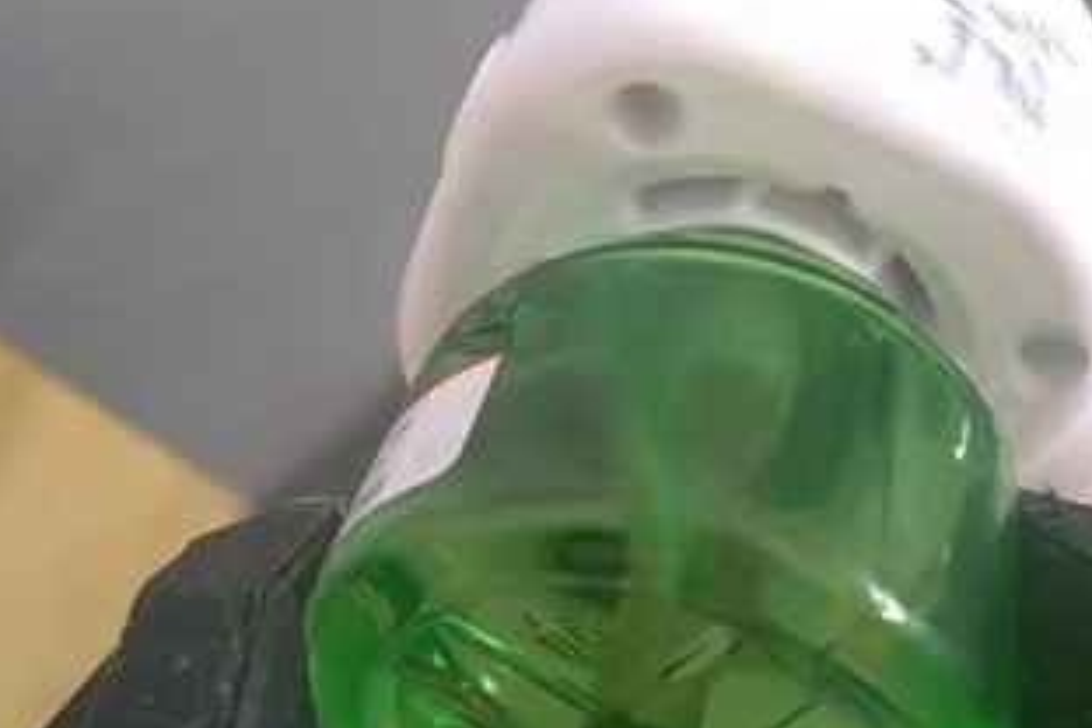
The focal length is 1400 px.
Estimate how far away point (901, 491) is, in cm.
8.1
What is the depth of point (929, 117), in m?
0.096
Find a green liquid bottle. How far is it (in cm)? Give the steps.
Location: (659, 624)
Opposite edges: (313, 596), (1006, 596)
Span in the image = 1006 - 313 = 693 px
Actual span ~ 4.1 cm
Depth = focal length * actual span / span in the image = 1400 * 4.1 / 693 = 8.3 cm
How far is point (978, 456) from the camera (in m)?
0.089
